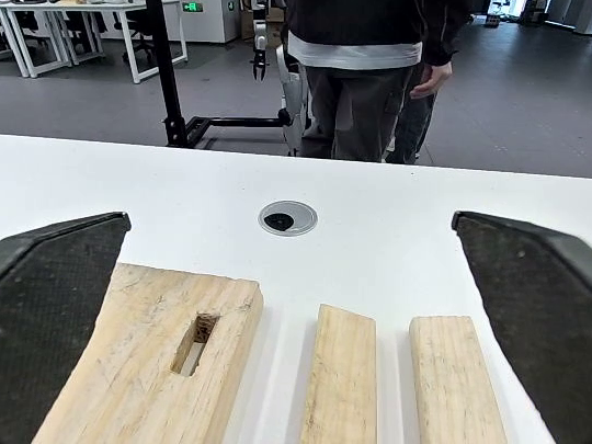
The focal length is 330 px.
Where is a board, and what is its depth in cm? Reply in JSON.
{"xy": [342, 389], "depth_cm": 17.3}
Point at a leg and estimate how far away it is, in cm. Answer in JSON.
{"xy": [374, 92], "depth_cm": 87.5}
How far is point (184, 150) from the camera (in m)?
0.46
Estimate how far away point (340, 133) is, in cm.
95.0
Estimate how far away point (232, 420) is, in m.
0.18
